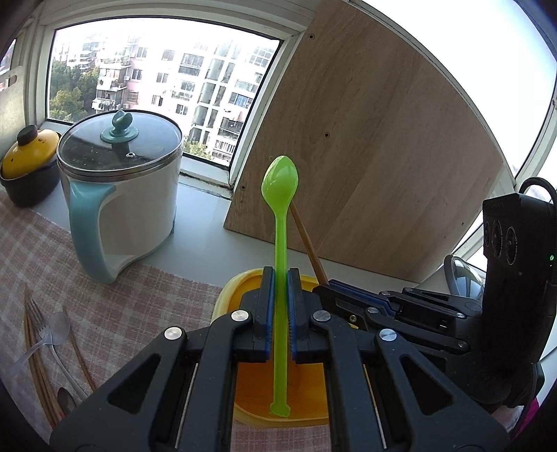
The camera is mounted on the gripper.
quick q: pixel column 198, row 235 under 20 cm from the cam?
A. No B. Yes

A.

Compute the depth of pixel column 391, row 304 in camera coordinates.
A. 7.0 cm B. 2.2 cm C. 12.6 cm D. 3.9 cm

C.

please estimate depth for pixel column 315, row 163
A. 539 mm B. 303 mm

B.

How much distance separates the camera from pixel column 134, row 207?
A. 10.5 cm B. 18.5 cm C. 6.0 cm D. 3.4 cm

B.

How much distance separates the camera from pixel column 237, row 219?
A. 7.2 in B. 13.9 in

B.

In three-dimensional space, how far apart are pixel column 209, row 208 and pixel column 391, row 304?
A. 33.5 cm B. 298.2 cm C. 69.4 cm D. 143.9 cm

A.

